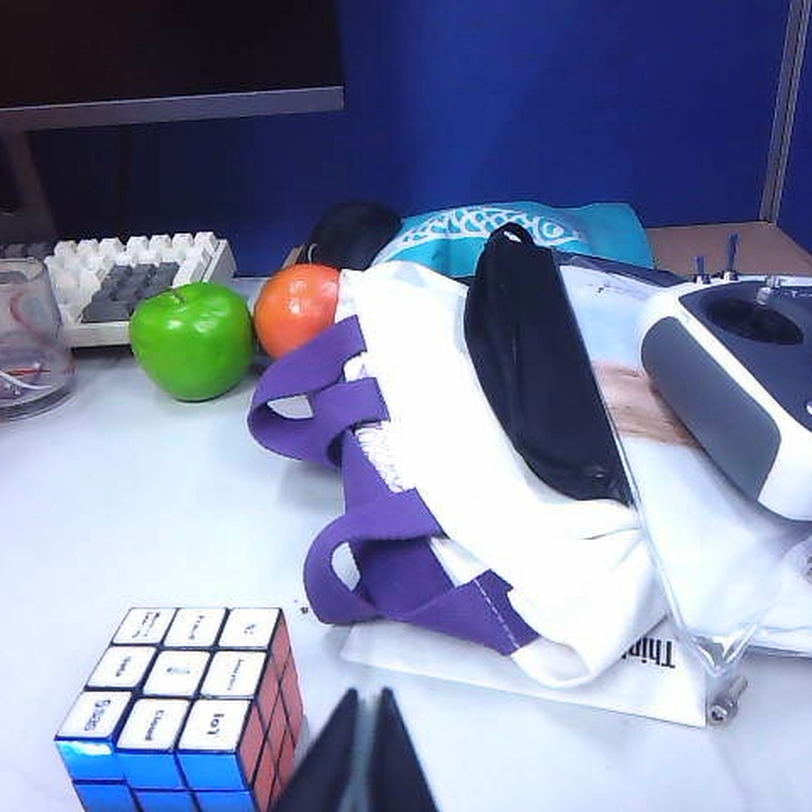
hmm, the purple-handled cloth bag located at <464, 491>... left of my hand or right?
I'm going with right.
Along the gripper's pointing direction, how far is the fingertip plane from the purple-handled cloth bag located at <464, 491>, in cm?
Around 21.1 centimetres to go.
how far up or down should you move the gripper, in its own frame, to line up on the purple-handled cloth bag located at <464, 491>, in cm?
It's 13.2 centimetres down.
